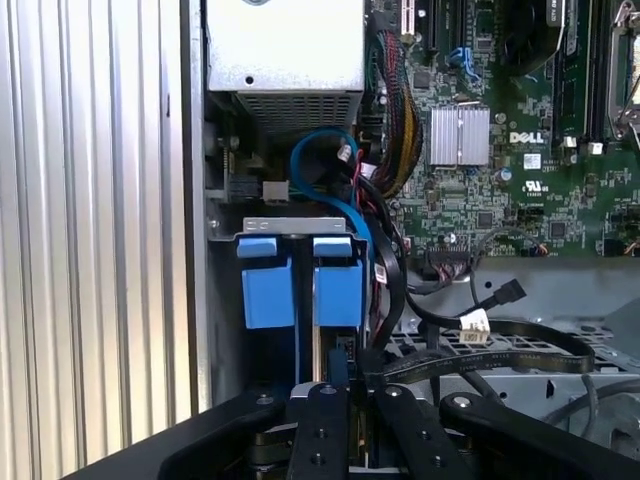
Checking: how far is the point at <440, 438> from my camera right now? Approximately 3 inches.
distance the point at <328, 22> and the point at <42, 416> The distance is about 15 inches.
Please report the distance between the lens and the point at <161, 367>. I'd estimate 13 inches.
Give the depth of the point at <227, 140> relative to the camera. It's about 7 inches away.
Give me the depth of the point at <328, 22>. About 6 inches from the camera.
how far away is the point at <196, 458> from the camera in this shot Around 3 inches.
